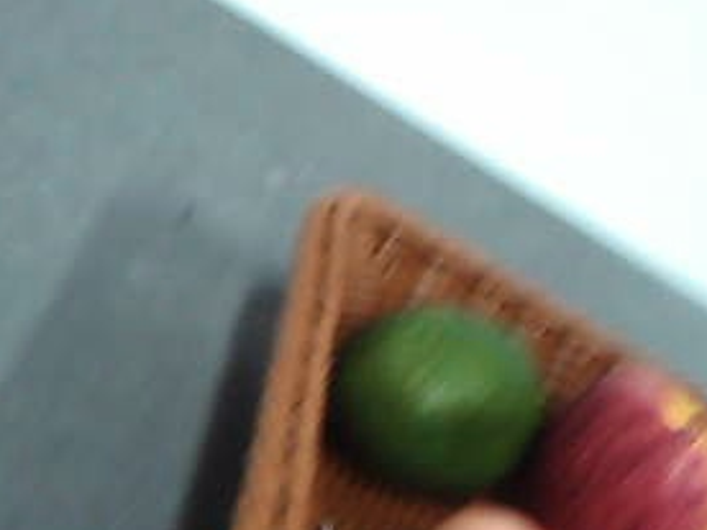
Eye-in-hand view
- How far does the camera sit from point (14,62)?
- Roughly 20.0 in.
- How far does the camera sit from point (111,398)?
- Roughly 14.0 in.
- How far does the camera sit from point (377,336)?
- Roughly 14.1 in.
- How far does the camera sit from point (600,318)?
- Roughly 26.0 in.
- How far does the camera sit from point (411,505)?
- Roughly 14.8 in.
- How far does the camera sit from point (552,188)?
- Roughly 30.5 in.
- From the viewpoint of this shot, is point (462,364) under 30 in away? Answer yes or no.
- Yes.
